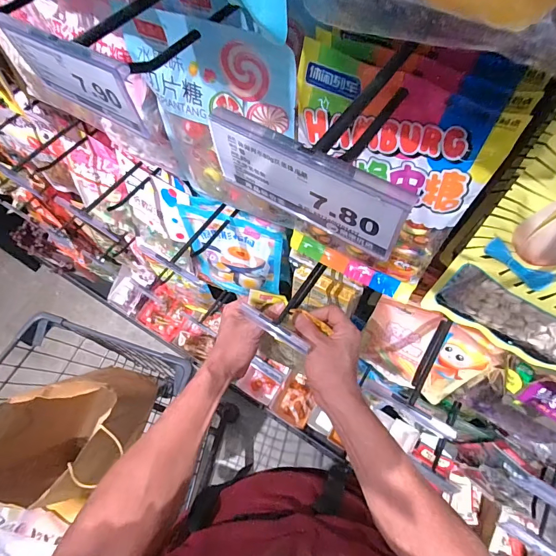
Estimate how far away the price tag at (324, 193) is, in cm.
17.0
